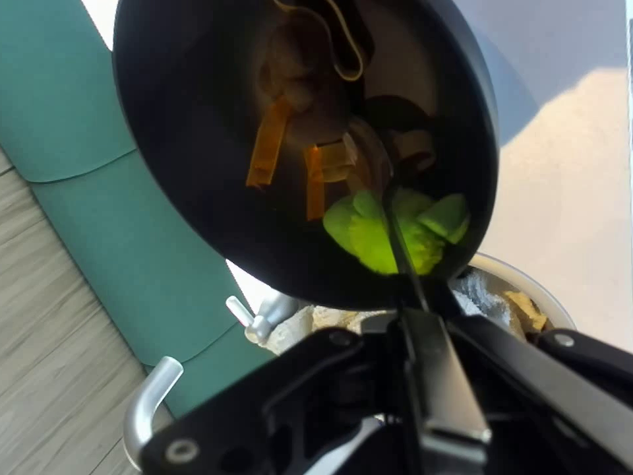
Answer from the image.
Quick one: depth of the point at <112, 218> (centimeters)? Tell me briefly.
I'd estimate 140 cm.
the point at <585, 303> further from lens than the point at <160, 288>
no
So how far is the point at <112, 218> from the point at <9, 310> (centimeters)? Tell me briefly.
Best guess: 39 cm.
